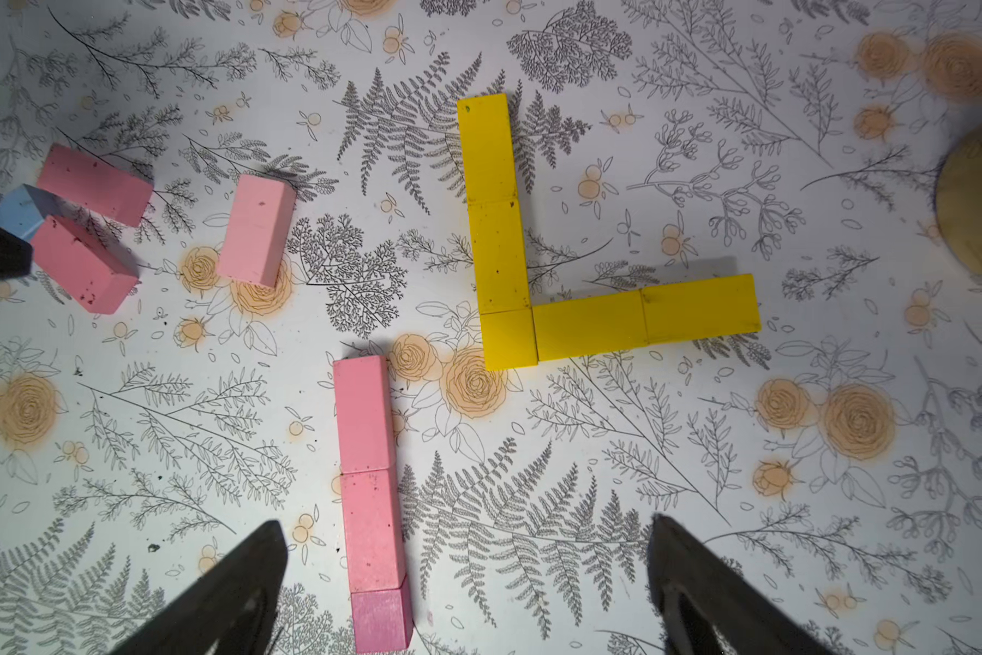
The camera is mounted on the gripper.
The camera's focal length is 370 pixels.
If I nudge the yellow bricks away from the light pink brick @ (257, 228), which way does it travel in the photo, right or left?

Right

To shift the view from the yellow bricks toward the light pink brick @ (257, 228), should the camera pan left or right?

Left

